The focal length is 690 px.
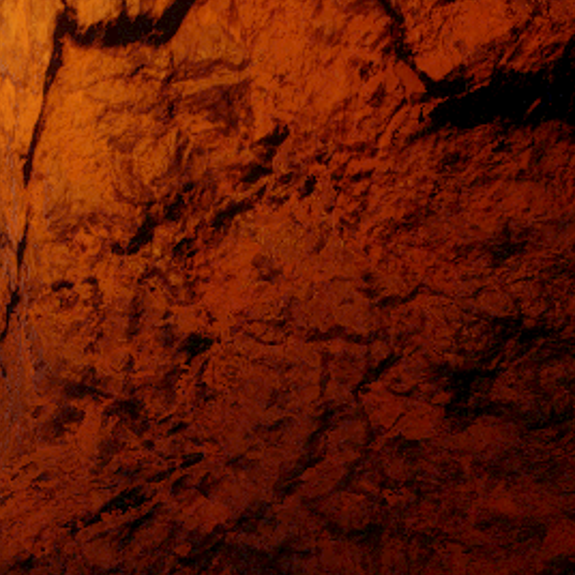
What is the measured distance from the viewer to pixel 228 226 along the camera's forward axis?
7.47 feet

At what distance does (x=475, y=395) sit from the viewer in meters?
1.78

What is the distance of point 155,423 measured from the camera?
7.69 ft

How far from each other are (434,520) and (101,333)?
4.18 feet

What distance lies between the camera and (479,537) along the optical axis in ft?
5.65

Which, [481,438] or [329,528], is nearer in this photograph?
[481,438]

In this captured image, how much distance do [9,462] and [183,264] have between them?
99 centimetres

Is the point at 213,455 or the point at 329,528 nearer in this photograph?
the point at 329,528

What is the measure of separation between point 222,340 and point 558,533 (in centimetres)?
109

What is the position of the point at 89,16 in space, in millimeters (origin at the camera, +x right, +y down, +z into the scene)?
(-693, -906, 2438)

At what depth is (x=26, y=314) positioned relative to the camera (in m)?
2.63

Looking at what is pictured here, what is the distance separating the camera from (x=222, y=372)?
2247 millimetres

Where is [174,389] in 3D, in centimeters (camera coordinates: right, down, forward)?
(-39, 35, 231)

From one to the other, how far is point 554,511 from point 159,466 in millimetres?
1238

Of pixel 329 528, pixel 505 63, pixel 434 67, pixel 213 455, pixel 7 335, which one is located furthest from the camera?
pixel 7 335

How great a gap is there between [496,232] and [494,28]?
0.41m

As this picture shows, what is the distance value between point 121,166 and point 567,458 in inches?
62.5

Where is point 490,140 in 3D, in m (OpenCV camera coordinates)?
(0.41, -0.29, 1.67)

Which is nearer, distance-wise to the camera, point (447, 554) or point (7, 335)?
point (447, 554)

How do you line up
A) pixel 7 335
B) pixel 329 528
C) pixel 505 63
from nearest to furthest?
pixel 505 63
pixel 329 528
pixel 7 335

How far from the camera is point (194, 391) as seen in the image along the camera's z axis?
7.50 ft

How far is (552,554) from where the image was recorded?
163 cm

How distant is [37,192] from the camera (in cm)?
254
